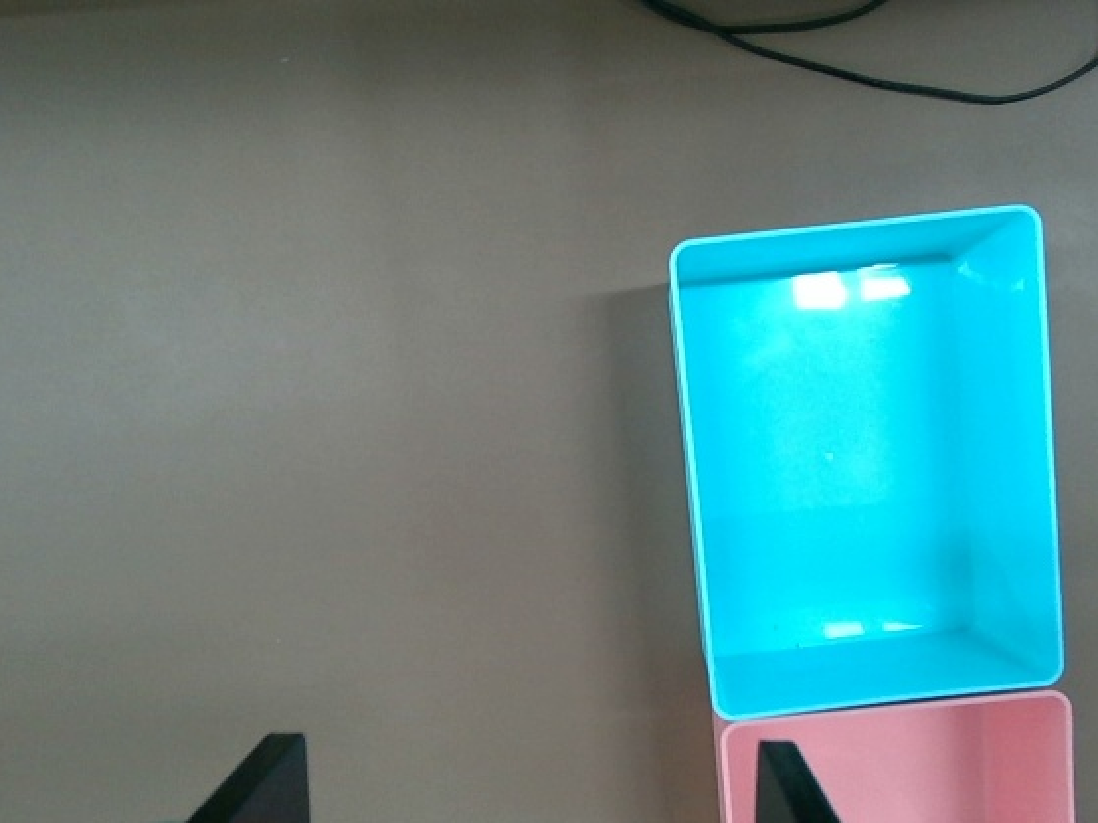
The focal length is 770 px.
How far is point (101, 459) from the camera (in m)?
0.607
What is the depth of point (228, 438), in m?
0.605
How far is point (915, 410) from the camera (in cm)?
60.3
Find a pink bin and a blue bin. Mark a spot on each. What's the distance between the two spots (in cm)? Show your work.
Pink bin: pixel (964, 776), depth ≈ 62.6 cm
Blue bin: pixel (863, 365), depth ≈ 60.0 cm
Gap in the image plane ≈ 34.8 cm
Depth gap = 62.6 - 60.0 = 2.6 cm
Distance = √(gap in the image plane² + depth gap²) = √(34.8² + 2.6²) = 34.9 cm
